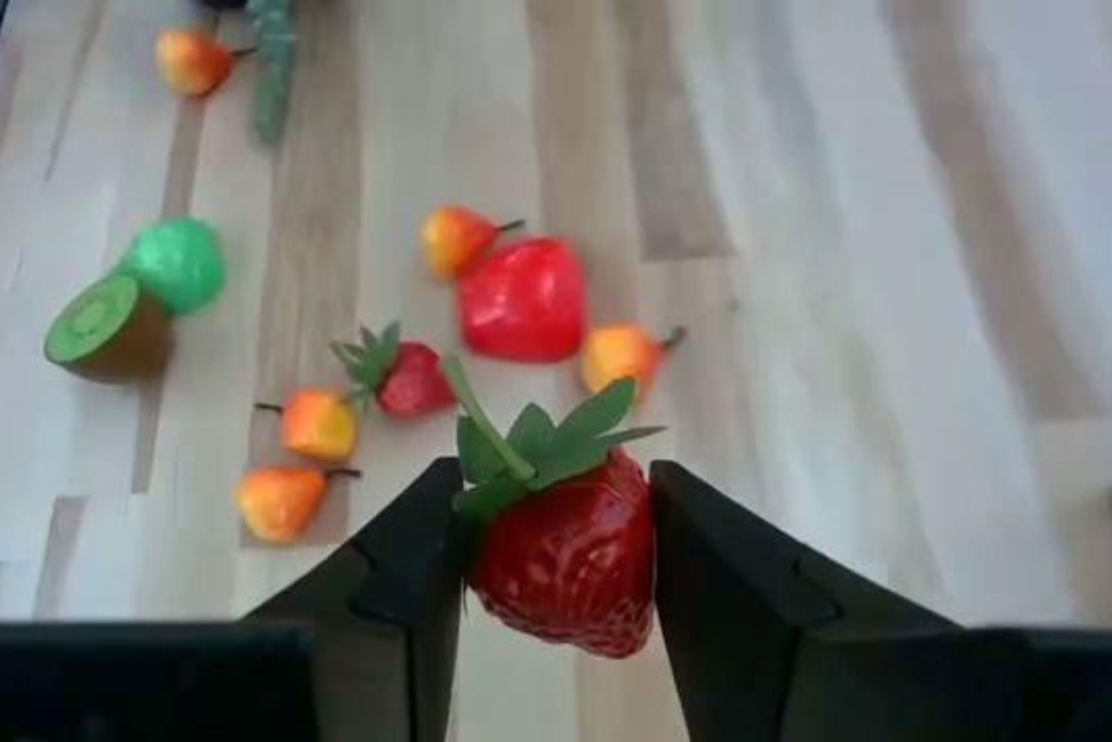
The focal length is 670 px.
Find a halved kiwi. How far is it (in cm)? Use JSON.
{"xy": [103, 328], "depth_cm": 27.6}
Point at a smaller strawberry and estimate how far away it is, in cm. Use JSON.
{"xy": [404, 376], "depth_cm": 26.3}
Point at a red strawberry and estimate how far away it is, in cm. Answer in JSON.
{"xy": [559, 545], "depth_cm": 8.8}
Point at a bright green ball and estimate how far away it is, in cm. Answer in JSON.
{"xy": [171, 262], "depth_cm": 30.5}
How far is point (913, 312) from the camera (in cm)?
27.5
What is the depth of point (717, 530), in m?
0.079
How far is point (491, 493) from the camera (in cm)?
9.3
